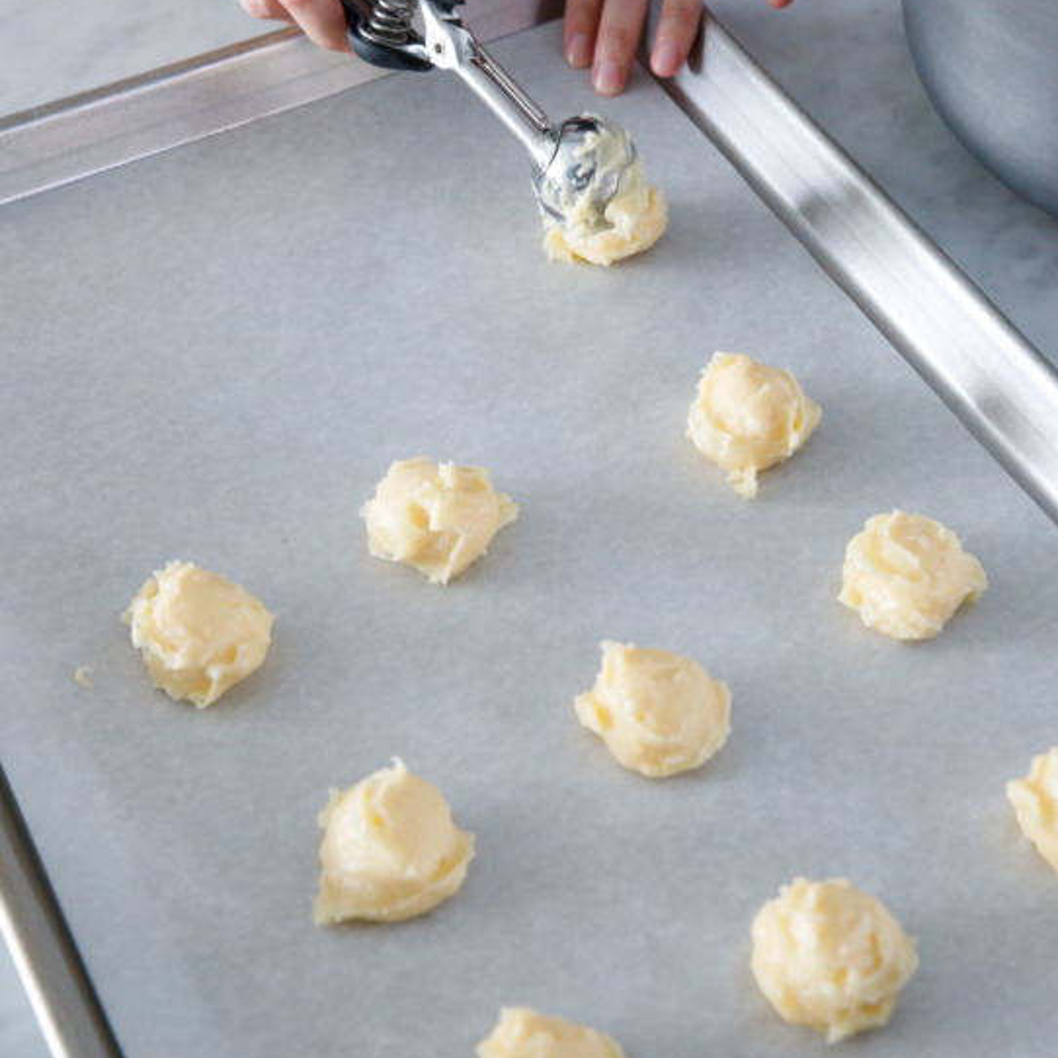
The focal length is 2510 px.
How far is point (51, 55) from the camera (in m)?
0.95
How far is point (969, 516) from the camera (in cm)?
79.4
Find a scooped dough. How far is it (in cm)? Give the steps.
Location: (830, 957)
Opposite edges: (760, 908), (895, 1002)
Apparent span = √((895 − 760)² + (1002 − 908)²) = 165 px
Actual span ≈ 4.5 cm
Distance from the camera = focal length × actual span / apparent span = 2510 × 4.5 / 165 = 68.5 cm
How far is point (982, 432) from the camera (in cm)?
81.5
